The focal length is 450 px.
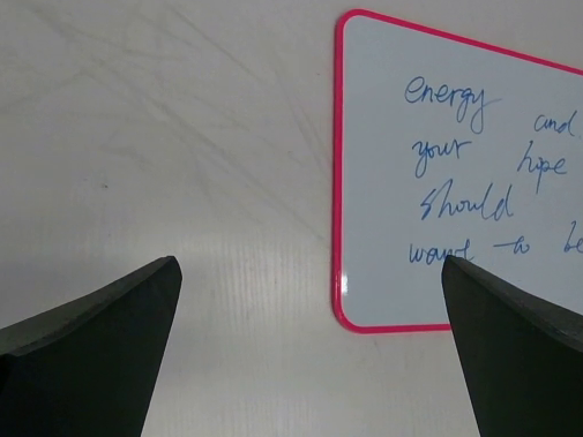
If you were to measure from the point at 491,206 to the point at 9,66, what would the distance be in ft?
1.31

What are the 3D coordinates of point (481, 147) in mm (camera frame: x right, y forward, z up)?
(182, 423, 68)

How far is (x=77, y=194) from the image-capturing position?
0.990 feet

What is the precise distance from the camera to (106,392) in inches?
3.98

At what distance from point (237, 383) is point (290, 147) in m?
0.18

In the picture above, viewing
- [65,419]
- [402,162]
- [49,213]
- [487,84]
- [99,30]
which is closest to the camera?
[65,419]

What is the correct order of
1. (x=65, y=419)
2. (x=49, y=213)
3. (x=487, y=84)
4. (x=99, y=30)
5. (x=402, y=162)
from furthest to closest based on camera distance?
1. (x=487, y=84)
2. (x=402, y=162)
3. (x=99, y=30)
4. (x=49, y=213)
5. (x=65, y=419)

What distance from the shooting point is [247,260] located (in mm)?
334

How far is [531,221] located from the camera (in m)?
0.43

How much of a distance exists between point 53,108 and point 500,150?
1.254 feet

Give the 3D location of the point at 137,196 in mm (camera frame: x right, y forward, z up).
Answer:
(-104, 314, 15)

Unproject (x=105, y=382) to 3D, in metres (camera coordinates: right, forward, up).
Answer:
(-0.040, 0.100, -0.036)

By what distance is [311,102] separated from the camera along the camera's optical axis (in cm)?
36.6

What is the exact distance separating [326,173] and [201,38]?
13.9cm

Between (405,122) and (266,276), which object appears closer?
(266,276)

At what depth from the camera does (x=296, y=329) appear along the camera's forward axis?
1.119 ft

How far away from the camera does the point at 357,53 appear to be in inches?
15.19

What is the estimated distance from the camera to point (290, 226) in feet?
1.14

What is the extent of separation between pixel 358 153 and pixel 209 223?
13.6 cm

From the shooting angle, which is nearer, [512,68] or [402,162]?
[402,162]

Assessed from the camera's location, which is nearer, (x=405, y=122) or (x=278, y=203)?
(x=278, y=203)

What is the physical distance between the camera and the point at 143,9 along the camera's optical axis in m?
0.33

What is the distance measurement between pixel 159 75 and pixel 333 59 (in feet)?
0.47
